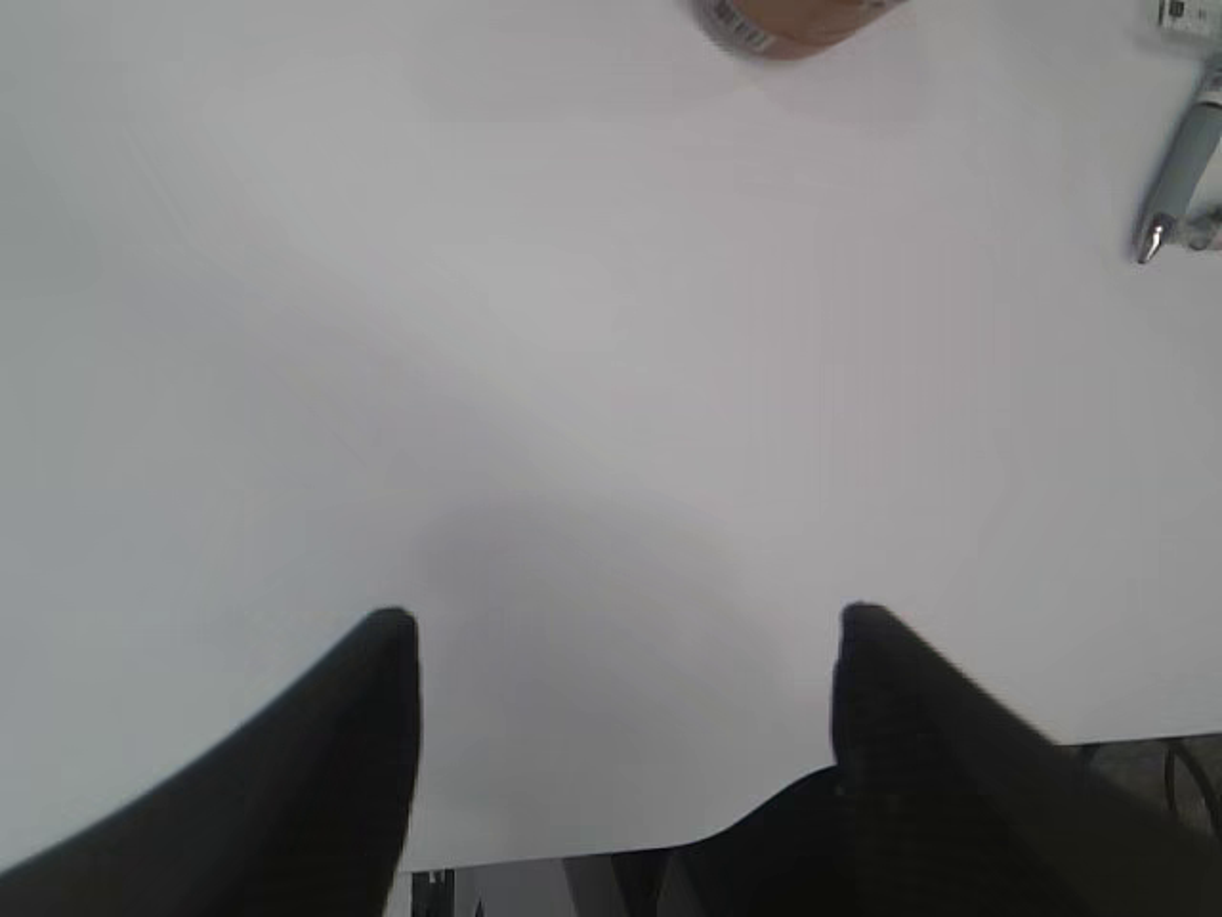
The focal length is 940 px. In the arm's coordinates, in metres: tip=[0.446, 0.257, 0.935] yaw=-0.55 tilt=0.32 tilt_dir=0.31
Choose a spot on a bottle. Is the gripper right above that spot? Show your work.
Bottle: at (783, 29)
Going straight down, the gripper lands at: (503, 459)
Offset right in the picture: about 0.073 m
Offset up in the picture: about 0.121 m
Picture right, in the arm's axes = (cos(yaw), sin(yaw)) = (cos(-0.55), sin(-0.55)) = (0.853, -0.523)
Picture up, in the arm's axes = (-sin(yaw), cos(yaw)) = (0.523, 0.853)
Move = offset right * picture right + offset up * picture up = 0.073 * (0.853, -0.523) + 0.121 * (0.523, 0.853) = (0.126, 0.065) m
New position = tip + move = (0.446, 0.257) + (0.126, 0.065) = (0.572, 0.322) m
Length of the move = sqrt(0.126^2 + 0.065^2) = 0.142 m
Lined up (within 0.02 m)? 0.142 >= 0.02, so no
